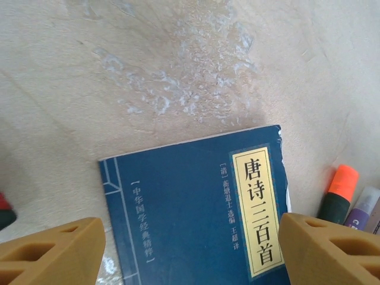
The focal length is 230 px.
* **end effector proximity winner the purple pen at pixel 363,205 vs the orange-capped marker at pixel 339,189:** The orange-capped marker.
